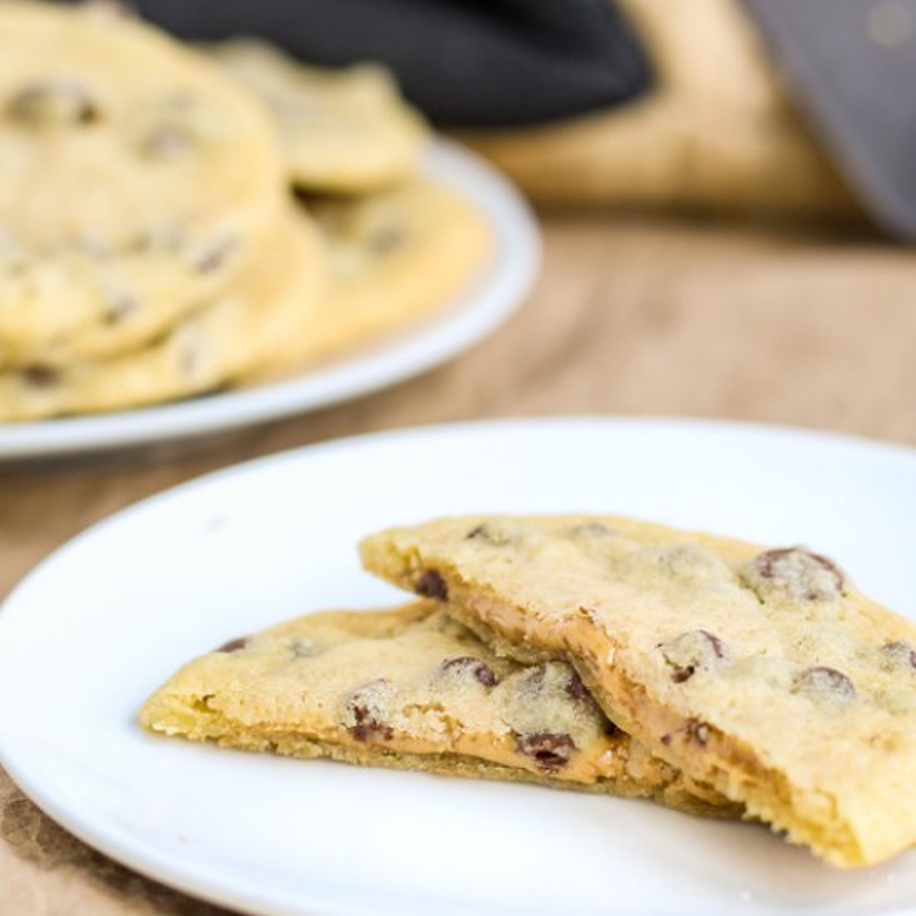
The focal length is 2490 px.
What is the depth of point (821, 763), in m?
0.286
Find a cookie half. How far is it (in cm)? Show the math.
Pixel: (410, 706)
Edges: (180, 672), (735, 806)
Span in pixels = sqrt((735 - 180)**2 + (806 - 672)**2) = 571 px
Real span ~ 7.1 cm
Depth = focal length * real span / span in pixels = 2490 * 7.1 / 571 = 31.0 cm
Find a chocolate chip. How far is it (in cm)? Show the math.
Pixel: (795, 575)
Edges: (743, 568), (845, 582)
Span in pixels = sqrt((845 - 743)**2 + (582 - 568)**2) = 103 px
Real span ~ 1.3 cm
Depth = focal length * real span / span in pixels = 2490 * 1.3 / 103 = 31.4 cm
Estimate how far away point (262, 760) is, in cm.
31.2
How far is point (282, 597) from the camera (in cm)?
35.2
